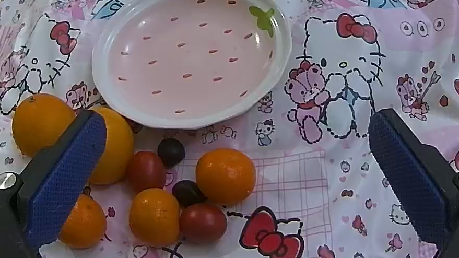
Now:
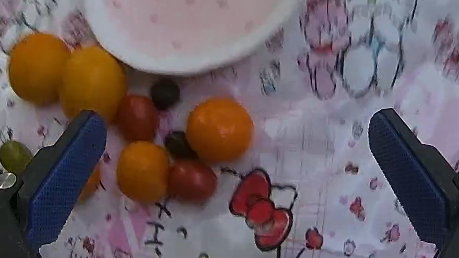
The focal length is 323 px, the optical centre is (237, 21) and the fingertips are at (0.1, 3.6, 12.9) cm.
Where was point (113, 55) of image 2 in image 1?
[121, 114]
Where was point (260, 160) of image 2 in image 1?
[263, 200]
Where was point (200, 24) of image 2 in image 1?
[199, 95]
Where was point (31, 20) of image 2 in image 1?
[34, 87]
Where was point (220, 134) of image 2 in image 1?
[228, 173]
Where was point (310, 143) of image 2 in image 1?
[307, 181]
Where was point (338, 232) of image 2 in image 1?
[346, 247]
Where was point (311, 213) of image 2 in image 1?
[319, 233]
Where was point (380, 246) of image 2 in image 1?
[386, 256]
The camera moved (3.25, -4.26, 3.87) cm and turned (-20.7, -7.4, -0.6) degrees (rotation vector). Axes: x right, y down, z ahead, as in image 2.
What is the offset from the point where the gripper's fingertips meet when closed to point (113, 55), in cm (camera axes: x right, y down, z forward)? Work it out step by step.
Match in image 1: (121, 114)
Lens distortion: too large to triangulate
Estimated depth ≈ 23.0 cm
Right of the camera ≈ -9.3 cm
Down from the camera ≈ 2.6 cm
Offset = (right, down, depth) - fingertips = (-9.3, 2.6, 23.0) - (0.1, 3.6, 12.9) = (-9.4, -1.0, 10.1) cm
Between the fingers? no
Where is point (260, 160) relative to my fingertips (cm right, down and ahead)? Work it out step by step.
Match in image 1: (263, 200)
Lens distortion: too large to triangulate
Estimated depth ≈ 20.0 cm
Right of the camera ≈ 1.5 cm
Down from the camera ≈ 9.2 cm
Offset = (right, down, depth) - fingertips = (1.5, 9.2, 20.0) - (0.1, 3.6, 12.9) = (1.4, 5.6, 7.1) cm
Between the fingers? no
